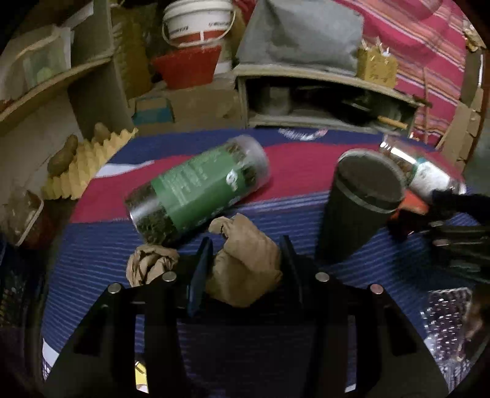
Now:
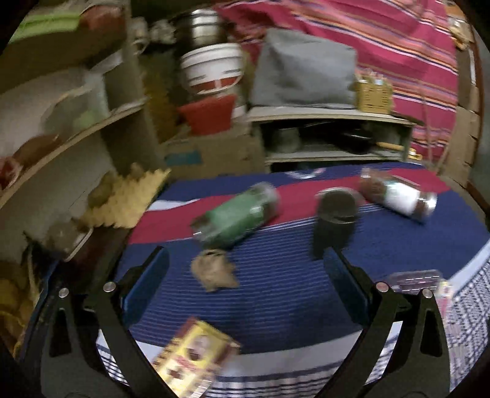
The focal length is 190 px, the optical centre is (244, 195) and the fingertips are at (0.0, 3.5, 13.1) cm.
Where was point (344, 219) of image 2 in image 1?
[385, 206]
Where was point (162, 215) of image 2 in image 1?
[109, 183]
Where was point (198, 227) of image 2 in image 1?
[135, 206]
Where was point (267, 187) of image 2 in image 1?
[252, 143]
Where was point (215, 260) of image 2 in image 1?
[151, 266]
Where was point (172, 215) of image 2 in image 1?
[120, 184]
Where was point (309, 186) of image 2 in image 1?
[308, 150]
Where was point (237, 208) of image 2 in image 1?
[203, 174]
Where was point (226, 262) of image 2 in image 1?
[168, 270]
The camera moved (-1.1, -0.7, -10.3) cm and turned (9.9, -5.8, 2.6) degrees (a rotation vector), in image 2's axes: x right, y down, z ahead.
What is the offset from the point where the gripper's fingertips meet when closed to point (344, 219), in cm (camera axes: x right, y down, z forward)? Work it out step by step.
Same point in image 1: (385, 206)
Lens distortion: too large to triangulate
Depth by eye ≈ 18.8 cm
Right of the camera ≈ 11.0 cm
Down from the camera ≈ 2.7 cm
Offset = (right, down, depth) − fingertips = (11.0, 2.7, 18.8) − (0.0, 3.5, 13.1) = (11.0, -0.8, 5.7) cm
Would the fingertips close on that exact spot? no
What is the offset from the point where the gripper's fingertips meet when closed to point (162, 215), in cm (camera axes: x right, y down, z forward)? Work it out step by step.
Same point in image 1: (109, 183)
Lens distortion: too large to triangulate
Depth by eye ≈ 33.4 cm
Right of the camera ≈ -15.5 cm
Down from the camera ≈ 3.8 cm
Offset = (right, down, depth) − fingertips = (-15.5, 3.8, 33.4) − (0.0, 3.5, 13.1) = (-15.5, 0.3, 20.3) cm
Would the fingertips close on that exact spot? no
